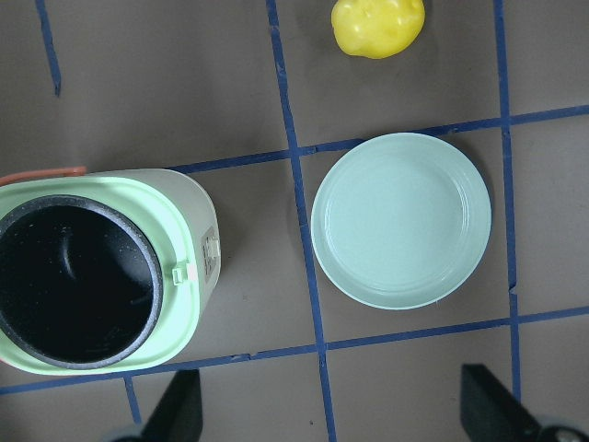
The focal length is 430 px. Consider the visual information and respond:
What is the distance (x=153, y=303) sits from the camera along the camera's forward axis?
33.0 cm

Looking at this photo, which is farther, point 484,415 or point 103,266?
point 103,266

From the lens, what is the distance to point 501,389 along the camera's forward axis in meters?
0.127

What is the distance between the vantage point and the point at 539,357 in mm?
532

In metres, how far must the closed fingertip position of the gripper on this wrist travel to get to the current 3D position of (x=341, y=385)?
0.410

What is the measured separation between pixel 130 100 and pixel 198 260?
228 mm

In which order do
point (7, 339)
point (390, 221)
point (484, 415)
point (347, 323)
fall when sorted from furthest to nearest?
point (347, 323) → point (390, 221) → point (7, 339) → point (484, 415)

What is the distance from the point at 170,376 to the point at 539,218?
48.7cm

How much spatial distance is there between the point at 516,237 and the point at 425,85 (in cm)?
20.8

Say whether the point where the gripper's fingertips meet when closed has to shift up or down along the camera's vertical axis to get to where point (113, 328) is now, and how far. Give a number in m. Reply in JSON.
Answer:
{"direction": "down", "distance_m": 0.044}

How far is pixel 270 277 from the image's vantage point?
0.510 m

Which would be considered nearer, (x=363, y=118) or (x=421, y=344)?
(x=363, y=118)

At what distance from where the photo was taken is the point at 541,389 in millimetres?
541

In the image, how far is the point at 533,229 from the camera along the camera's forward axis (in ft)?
1.637

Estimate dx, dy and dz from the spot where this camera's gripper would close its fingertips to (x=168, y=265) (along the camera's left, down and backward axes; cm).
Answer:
(11.5, -2.2, -17.9)

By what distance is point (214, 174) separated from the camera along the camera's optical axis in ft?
1.591

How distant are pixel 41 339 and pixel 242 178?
248mm

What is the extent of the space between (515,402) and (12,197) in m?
0.361

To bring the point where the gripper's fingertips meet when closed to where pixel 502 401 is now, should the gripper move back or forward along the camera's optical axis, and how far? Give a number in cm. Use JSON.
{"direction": "back", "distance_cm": 3.9}

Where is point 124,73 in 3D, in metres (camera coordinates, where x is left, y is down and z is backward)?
(0.191, -0.158, -0.463)

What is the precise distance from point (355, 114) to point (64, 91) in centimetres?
32.2

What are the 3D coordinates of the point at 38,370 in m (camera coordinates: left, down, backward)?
(0.221, 0.129, -0.358)

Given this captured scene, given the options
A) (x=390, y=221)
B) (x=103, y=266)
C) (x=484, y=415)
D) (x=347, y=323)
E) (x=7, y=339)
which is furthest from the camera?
(x=347, y=323)

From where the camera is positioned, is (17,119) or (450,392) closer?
(17,119)

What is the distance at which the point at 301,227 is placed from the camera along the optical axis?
19.60 inches

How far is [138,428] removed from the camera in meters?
0.549

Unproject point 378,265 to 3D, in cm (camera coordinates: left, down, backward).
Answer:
(-9.2, 5.5, -49.6)
